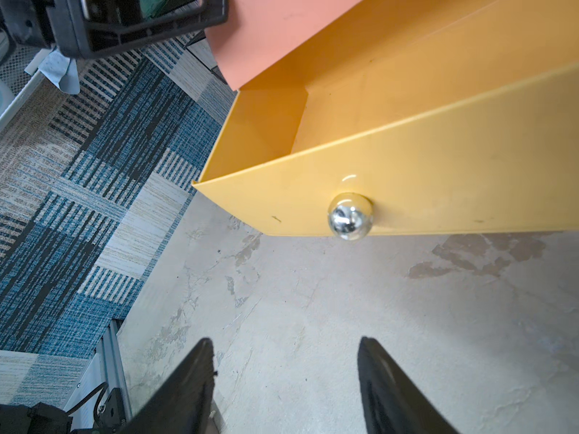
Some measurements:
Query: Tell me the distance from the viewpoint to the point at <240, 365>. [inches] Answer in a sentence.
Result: Along the camera's viewing axis, the point at <240, 365> is 12.1 inches out.
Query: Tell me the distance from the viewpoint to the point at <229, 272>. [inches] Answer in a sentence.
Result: Along the camera's viewing axis, the point at <229, 272> is 16.0 inches out.
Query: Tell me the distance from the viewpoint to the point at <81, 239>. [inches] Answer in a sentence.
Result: Along the camera's viewing axis, the point at <81, 239> is 22.2 inches out.
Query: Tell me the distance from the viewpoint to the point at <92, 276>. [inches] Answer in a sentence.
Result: Along the camera's viewing axis, the point at <92, 276> is 23.2 inches out.
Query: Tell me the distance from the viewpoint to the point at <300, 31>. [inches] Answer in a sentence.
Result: Along the camera's viewing axis, the point at <300, 31> is 5.9 inches out.
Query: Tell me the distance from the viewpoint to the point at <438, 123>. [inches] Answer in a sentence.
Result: Along the camera's viewing axis, the point at <438, 123> is 3.1 inches out.
